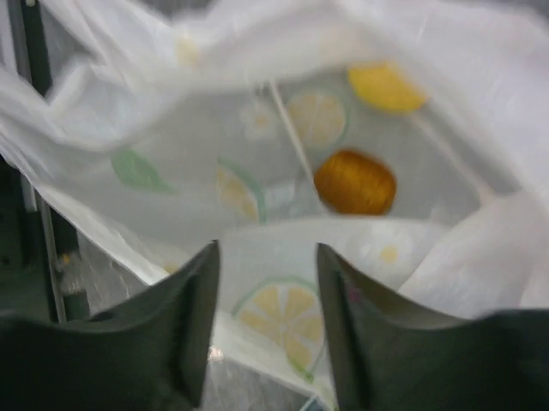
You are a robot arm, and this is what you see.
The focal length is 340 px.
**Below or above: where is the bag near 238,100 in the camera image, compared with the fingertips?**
above

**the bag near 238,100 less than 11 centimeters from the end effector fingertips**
no

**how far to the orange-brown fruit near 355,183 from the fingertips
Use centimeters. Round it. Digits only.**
16

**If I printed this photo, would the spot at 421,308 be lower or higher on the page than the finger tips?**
lower

